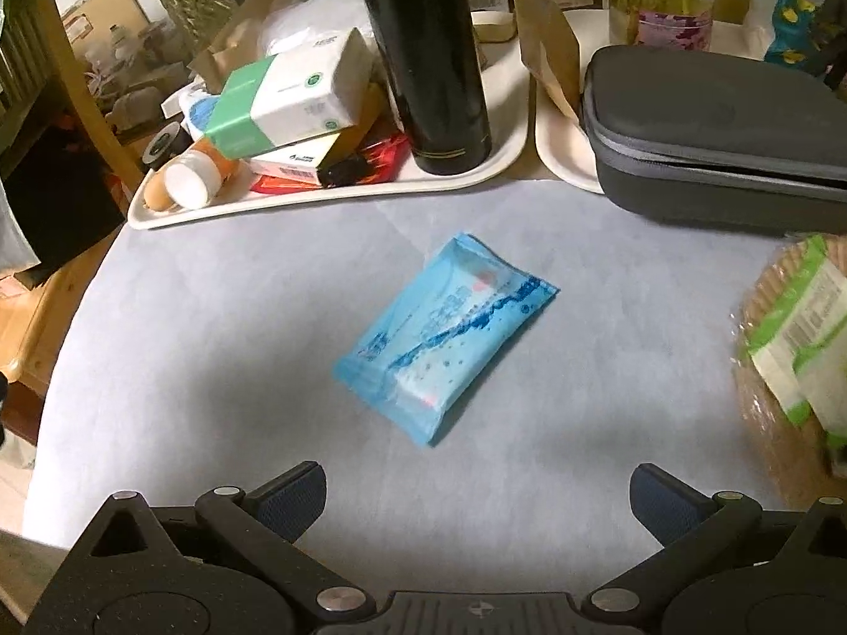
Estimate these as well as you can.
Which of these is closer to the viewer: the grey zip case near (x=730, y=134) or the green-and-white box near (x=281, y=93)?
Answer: grey zip case
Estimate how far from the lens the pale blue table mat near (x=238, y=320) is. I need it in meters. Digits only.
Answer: 0.314
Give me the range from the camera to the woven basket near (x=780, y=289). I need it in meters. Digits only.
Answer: 0.239
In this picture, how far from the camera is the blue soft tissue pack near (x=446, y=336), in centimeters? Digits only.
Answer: 27.0
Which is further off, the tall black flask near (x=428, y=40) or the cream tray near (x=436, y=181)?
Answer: cream tray
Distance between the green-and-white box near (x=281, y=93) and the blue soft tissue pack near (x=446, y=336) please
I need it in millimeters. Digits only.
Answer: 231
